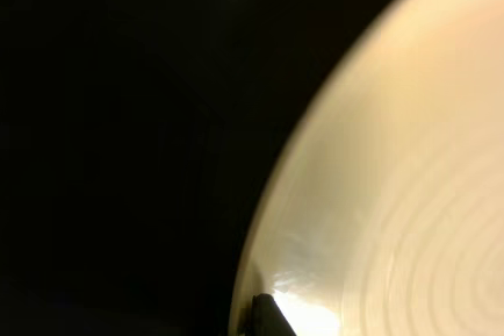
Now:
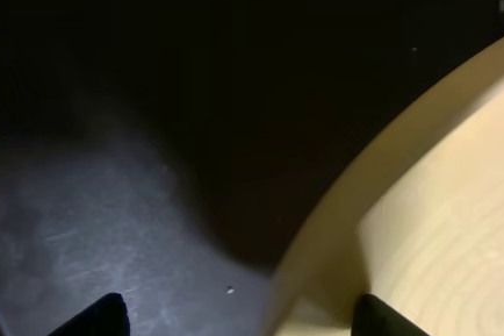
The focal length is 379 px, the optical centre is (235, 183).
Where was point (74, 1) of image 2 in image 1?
out of view
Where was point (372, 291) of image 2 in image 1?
on the gripper
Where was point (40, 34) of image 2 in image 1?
out of view
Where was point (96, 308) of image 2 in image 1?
on the gripper
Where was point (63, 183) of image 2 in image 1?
out of view
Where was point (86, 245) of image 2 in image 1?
out of view
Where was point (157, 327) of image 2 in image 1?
out of view
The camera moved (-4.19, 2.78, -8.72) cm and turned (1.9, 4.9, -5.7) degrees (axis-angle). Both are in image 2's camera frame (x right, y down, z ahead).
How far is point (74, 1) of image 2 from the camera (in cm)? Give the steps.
Match in image 1: out of view, so can't triangulate
Depth ≈ 12.6 cm
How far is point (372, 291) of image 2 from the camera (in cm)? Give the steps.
Match in image 1: it moves with the camera, so can't triangulate
Depth ≈ 10.0 cm
